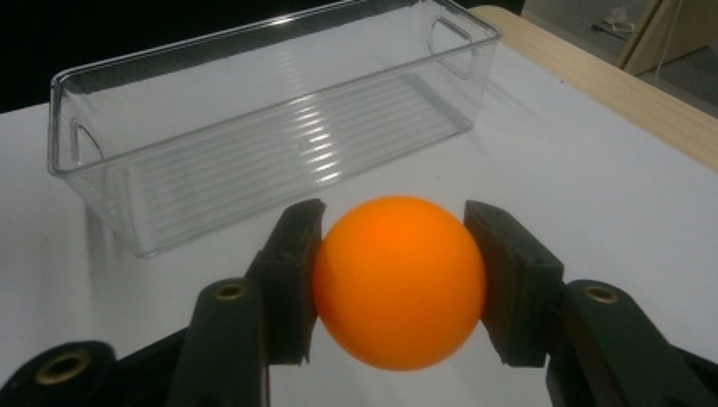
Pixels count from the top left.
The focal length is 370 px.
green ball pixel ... no green ball visible
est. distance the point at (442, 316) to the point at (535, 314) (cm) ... 2
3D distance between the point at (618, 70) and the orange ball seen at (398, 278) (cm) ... 43
